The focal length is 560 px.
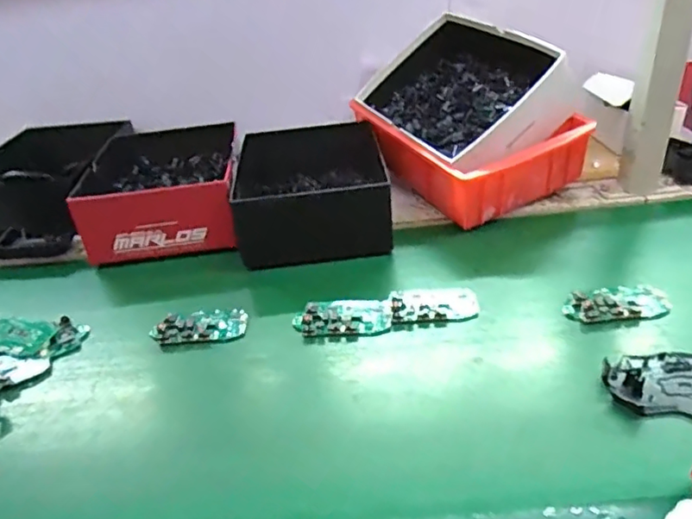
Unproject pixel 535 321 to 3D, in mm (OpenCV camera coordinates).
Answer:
(188, 61, 560)

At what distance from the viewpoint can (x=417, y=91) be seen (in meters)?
0.811

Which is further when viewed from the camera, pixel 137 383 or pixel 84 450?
pixel 137 383

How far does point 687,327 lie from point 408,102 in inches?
18.00

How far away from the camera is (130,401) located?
531 millimetres

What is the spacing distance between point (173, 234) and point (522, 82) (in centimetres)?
47.8

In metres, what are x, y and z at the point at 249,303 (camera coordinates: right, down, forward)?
(-0.108, 0.049, 0.635)

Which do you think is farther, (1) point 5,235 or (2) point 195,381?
(1) point 5,235

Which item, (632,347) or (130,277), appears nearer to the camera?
(632,347)

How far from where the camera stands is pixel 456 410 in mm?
476

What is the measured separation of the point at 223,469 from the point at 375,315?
0.206 meters

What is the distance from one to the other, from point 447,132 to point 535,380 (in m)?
0.352

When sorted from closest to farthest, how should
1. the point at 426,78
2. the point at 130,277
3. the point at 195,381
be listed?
the point at 195,381, the point at 130,277, the point at 426,78

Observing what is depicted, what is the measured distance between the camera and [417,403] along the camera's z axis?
0.491 meters

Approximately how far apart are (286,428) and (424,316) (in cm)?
17.5

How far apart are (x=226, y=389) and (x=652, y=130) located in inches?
22.66

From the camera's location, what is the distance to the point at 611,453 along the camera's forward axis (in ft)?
1.418

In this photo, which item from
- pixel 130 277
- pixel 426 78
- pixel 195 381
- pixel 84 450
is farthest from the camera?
pixel 426 78

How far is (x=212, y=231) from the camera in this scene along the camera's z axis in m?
0.701

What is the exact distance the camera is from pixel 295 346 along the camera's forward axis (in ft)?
1.868

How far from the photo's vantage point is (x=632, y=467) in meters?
0.422

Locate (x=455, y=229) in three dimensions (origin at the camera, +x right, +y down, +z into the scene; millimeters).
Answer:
(137, -37, 710)

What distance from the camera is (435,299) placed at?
0.590 m
